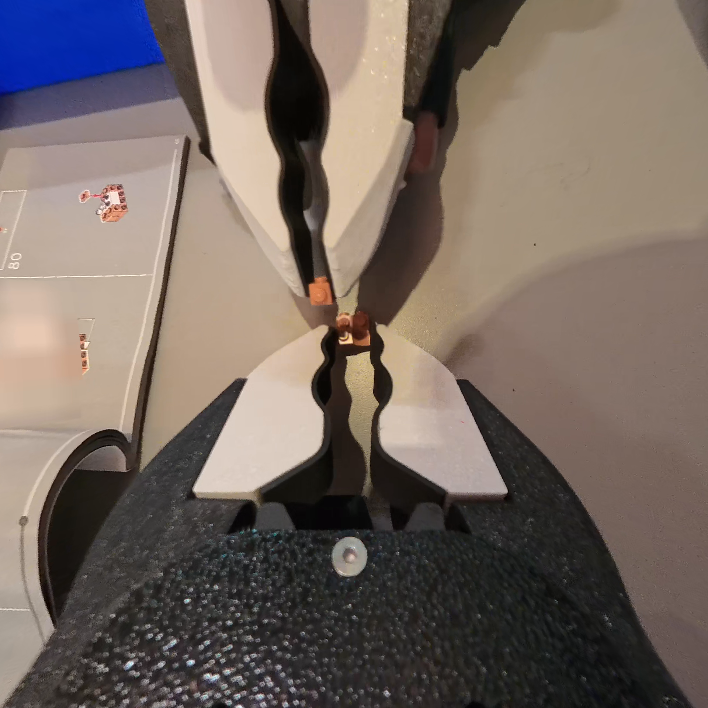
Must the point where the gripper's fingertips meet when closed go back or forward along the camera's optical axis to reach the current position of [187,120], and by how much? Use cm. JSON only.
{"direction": "forward", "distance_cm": 4.7}

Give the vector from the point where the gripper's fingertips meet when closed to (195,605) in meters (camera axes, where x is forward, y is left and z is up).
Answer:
(-0.099, 0.022, -0.047)

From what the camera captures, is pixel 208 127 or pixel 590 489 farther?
pixel 590 489

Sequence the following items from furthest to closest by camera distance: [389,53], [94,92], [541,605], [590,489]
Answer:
[94,92] → [590,489] → [389,53] → [541,605]

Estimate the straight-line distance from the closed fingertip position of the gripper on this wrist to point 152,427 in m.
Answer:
0.112

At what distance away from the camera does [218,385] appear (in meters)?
0.152

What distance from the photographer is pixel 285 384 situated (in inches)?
3.60

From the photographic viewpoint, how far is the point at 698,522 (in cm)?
11.9

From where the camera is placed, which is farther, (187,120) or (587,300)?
(187,120)

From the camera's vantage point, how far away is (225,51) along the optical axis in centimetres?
8.7

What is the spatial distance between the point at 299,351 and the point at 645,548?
15.7cm

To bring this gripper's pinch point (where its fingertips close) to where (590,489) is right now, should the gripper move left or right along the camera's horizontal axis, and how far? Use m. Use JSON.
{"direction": "right", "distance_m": 0.101}

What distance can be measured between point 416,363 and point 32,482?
0.484ft

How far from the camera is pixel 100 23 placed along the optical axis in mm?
178

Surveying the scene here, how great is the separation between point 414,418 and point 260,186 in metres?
0.087

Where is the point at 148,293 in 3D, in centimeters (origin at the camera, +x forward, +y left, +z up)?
(16.4, 11.3, 3.3)

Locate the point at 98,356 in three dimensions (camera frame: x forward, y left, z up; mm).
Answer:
(158, 136, -1)

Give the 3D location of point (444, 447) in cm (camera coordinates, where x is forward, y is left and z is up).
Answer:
(7.2, -2.2, -2.3)

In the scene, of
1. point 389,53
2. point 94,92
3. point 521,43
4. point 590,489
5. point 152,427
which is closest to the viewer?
point 389,53

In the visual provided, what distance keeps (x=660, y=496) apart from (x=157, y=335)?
246 millimetres

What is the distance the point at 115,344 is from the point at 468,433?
0.179 meters

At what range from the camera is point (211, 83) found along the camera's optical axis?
90 millimetres

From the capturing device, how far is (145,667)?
0.038m

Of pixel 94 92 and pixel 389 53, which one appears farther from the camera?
pixel 94 92

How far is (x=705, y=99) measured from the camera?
0.513 ft

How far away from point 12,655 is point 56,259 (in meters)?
0.187

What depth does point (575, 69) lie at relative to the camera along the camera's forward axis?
0.169 metres
